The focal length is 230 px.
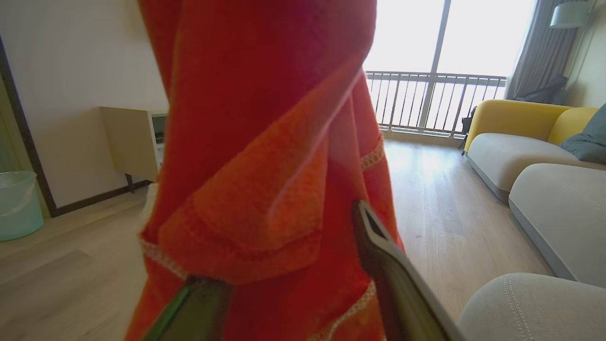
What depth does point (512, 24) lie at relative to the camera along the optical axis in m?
2.520

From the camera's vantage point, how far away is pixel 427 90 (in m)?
3.103

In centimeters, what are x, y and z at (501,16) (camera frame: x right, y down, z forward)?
(224.3, -175.5, 254.6)

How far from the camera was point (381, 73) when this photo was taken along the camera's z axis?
3273 mm

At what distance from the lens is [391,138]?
3.365 metres

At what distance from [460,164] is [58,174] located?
117.36 inches

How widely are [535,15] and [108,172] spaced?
159.24 inches

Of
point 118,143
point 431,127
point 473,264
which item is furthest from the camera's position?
point 431,127

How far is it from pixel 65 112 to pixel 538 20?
4047 mm

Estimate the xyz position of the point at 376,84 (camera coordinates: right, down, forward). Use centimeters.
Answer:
(102.8, -123.1, 331.9)

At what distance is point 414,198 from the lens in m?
1.529

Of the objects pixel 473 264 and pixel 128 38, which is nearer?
pixel 473 264

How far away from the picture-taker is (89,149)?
3.962ft

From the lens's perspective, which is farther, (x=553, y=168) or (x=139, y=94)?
(x=139, y=94)

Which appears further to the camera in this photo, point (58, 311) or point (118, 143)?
point (118, 143)

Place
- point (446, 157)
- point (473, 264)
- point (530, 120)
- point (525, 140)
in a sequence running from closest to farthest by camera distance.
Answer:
point (473, 264), point (525, 140), point (530, 120), point (446, 157)

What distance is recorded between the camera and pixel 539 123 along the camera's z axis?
1976mm

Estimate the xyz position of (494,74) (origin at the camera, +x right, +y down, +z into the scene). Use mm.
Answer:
(2285, -1157, 2737)

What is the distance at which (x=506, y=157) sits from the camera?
146.4 cm

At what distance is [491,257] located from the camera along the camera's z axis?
3.256 ft

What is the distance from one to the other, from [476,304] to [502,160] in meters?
1.452

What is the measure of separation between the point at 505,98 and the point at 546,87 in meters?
0.362

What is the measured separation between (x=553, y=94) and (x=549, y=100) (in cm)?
7.1
